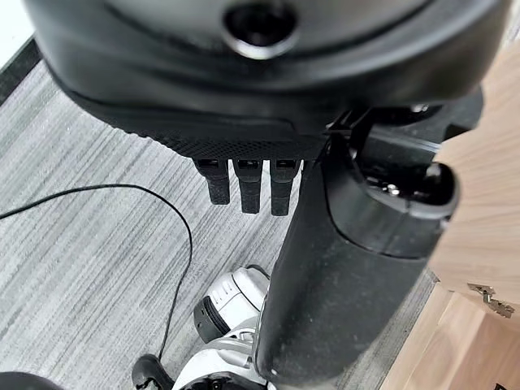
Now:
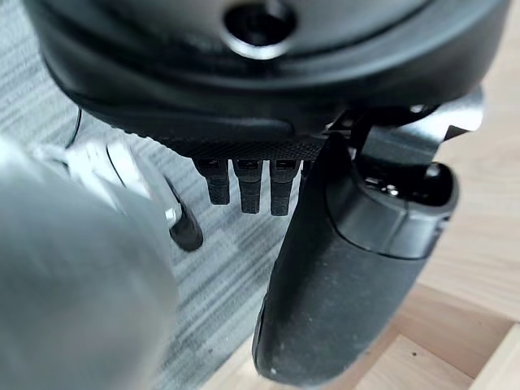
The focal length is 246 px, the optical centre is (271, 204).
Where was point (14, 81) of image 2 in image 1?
[137, 228]
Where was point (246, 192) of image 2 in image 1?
on the gripper
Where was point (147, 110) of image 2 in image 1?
on the gripper
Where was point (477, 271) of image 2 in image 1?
out of view
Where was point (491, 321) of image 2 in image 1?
out of view
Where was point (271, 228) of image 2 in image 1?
hidden
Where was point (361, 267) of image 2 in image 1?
on the gripper
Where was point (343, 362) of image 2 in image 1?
on the gripper
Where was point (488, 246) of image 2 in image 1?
out of view
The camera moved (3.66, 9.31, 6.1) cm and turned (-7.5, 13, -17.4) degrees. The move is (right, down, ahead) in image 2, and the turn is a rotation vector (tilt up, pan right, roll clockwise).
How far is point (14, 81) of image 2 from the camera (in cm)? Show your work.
Match in image 1: (137, 228)
Lens distortion: too large to triangulate
Depth ≈ 44.5 cm
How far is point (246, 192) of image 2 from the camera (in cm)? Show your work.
Match in image 1: it moves with the camera, so can't triangulate
Depth ≈ 18.4 cm
